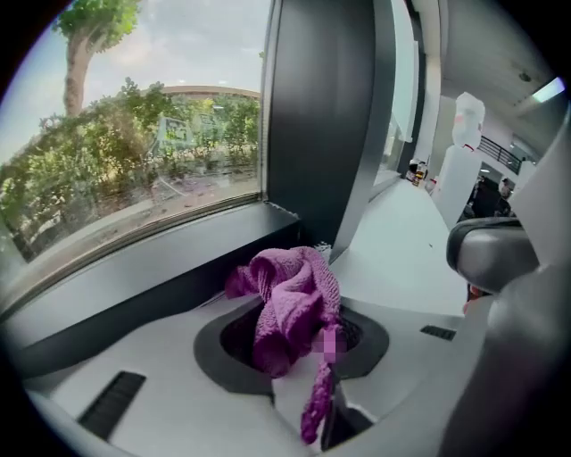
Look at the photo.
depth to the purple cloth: 7.1 centimeters
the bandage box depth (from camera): No bandage box in this image
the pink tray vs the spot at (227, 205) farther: Not in this picture
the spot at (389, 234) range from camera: 23.8 centimeters
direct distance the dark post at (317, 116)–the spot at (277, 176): 7.8 centimeters
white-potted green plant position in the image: Not visible
